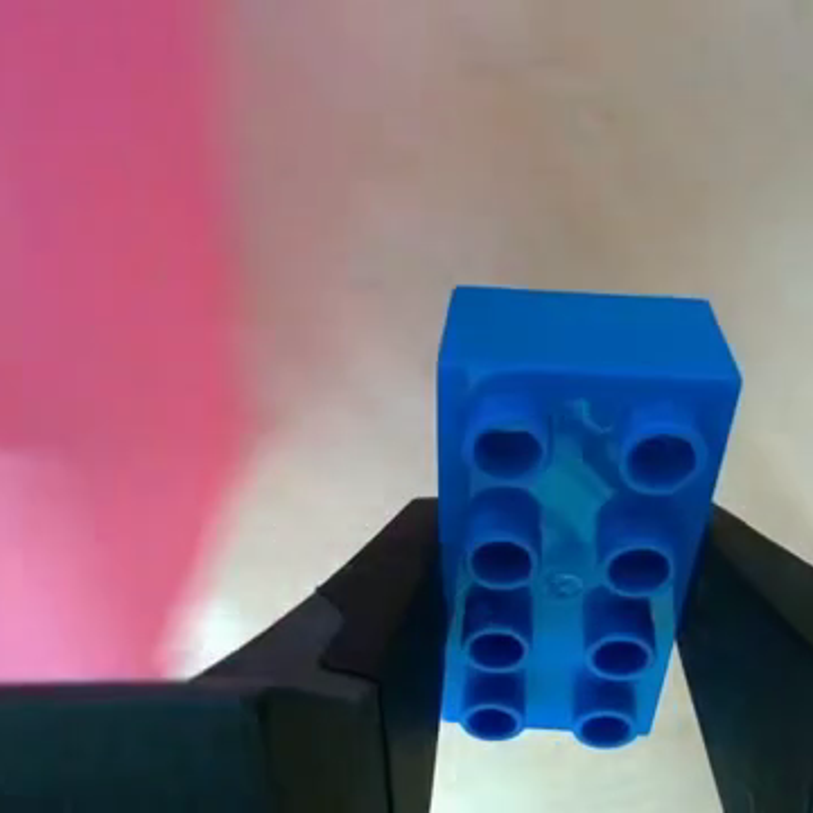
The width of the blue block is 0.030 m.
